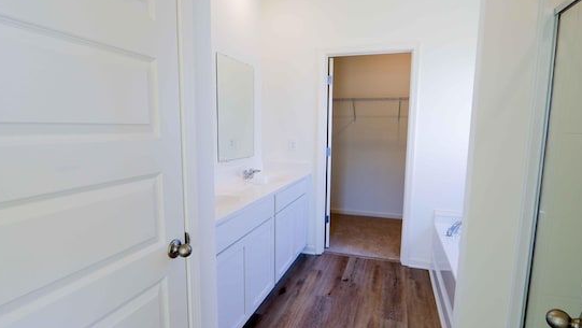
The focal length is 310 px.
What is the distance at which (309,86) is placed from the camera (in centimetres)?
310

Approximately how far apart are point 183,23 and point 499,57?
4.01 feet

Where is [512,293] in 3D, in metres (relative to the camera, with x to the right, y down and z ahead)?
(0.93, 0.54, 1.28)

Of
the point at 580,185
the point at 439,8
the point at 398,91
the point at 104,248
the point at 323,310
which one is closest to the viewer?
the point at 104,248

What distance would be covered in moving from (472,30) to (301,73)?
157 cm

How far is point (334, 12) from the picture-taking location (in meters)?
2.97

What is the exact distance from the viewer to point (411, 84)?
284 cm

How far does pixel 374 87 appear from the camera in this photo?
4334mm

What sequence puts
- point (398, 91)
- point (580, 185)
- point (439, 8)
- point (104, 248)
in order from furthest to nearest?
1. point (398, 91)
2. point (439, 8)
3. point (580, 185)
4. point (104, 248)

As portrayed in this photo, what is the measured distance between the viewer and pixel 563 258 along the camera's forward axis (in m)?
1.15

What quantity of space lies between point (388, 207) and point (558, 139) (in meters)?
3.49

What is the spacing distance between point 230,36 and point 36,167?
2.22 meters

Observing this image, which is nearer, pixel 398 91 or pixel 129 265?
pixel 129 265

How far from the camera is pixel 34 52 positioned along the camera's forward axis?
672 mm

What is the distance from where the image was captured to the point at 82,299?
0.80m

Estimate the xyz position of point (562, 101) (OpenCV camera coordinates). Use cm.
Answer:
(101, -23, 113)

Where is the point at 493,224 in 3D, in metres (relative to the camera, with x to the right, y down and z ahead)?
(0.85, 0.25, 1.28)

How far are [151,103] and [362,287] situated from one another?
2.29 meters

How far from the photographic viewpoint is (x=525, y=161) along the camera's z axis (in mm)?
1208

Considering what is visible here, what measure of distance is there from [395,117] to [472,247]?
3259 millimetres

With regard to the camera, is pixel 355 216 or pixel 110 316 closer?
pixel 110 316

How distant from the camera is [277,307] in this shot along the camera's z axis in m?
2.32

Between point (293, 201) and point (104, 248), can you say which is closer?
point (104, 248)
